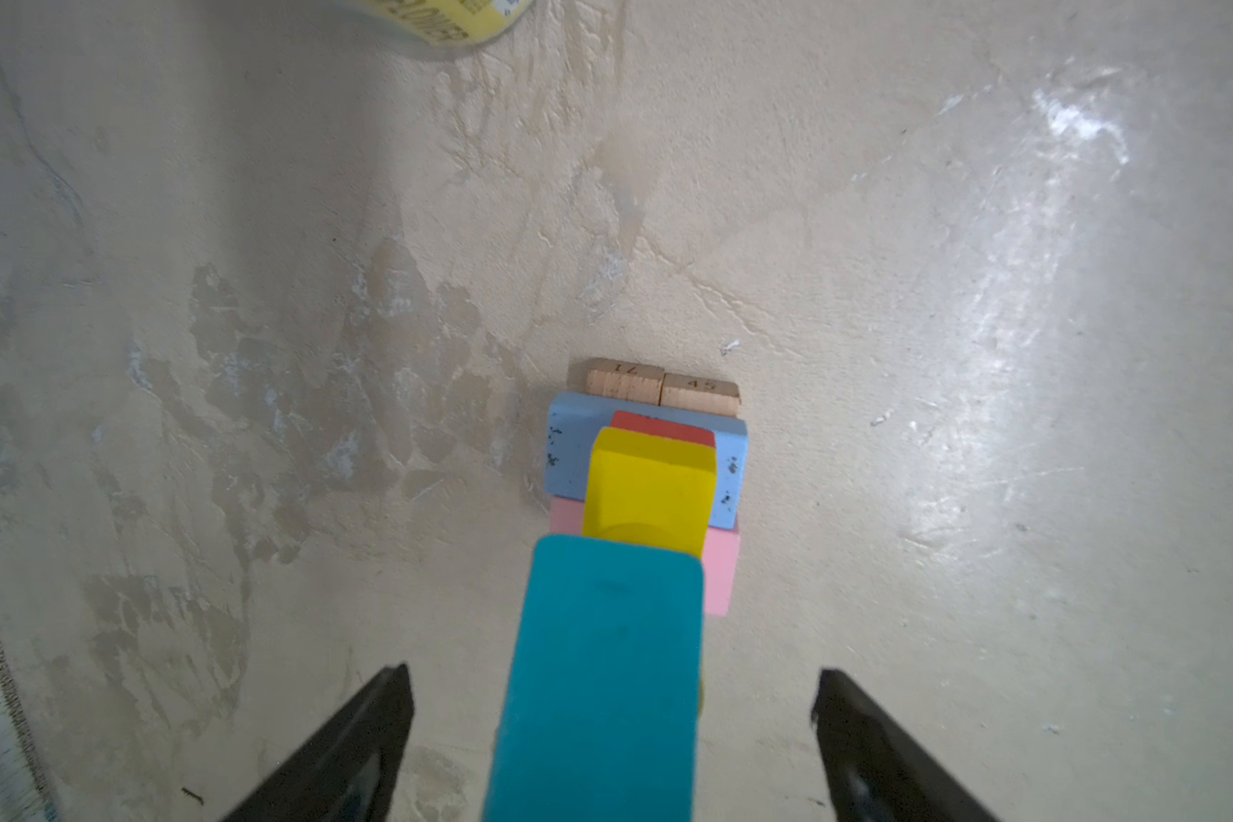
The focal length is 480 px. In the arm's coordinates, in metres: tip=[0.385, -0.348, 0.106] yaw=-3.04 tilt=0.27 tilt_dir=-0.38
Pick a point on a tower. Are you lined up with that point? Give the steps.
Tower: pixel (651, 485)
Spot straight below the gripper: (664, 445)
Gap right in the picture ~ 0.004 m
Gap up in the picture ~ 0.020 m (measured parallel to the ground, though from here the point appears below the landing spot)
Picture right, in the arm's axes = (cos(yaw), sin(yaw)) = (cos(-3.04), sin(-3.04)) = (-0.995, -0.101)
Picture up, in the arm's axes = (-sin(yaw), cos(yaw)) = (0.101, -0.995)
Move = gap right * picture right + gap up * picture up = 0.004 * (-0.995, -0.101) + 0.020 * (0.101, -0.995) = (-0.002, -0.020) m
Goal = tip + move = (0.385, -0.348) + (-0.002, -0.020) = (0.383, -0.368) m
Distance to move = sqrt((-0.002)**2 + (-0.020)**2) = 0.02010 m
Lined up (within 0.02 m)? 0.02010 >= 0.02, so no
